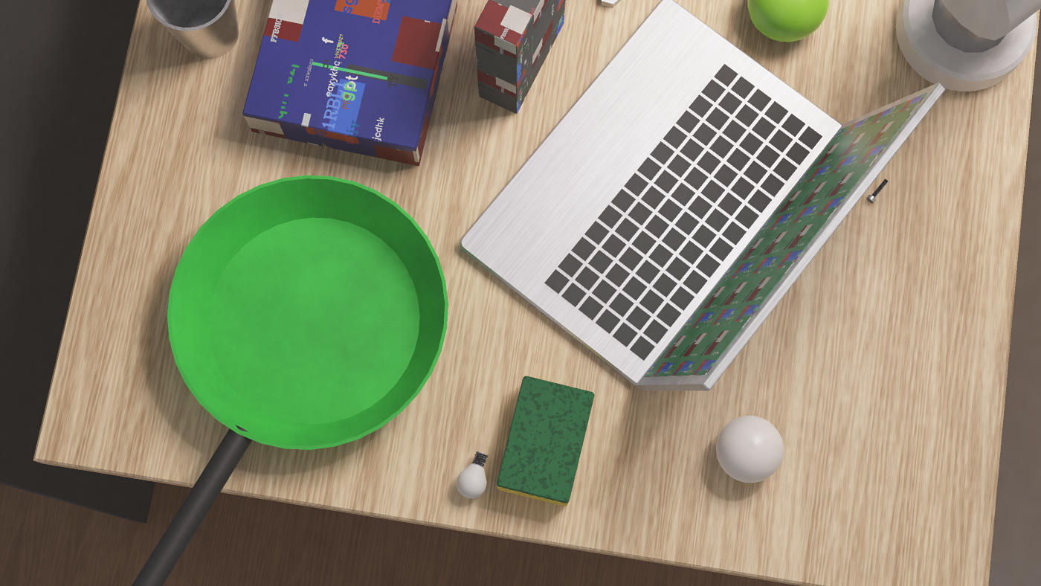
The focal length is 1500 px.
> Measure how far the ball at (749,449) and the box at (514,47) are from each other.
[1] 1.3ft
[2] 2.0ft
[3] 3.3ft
1
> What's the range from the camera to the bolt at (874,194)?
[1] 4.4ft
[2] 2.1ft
1
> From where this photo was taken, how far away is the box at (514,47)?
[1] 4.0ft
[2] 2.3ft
1
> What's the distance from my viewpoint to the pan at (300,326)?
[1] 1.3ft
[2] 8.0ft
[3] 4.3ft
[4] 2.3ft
3
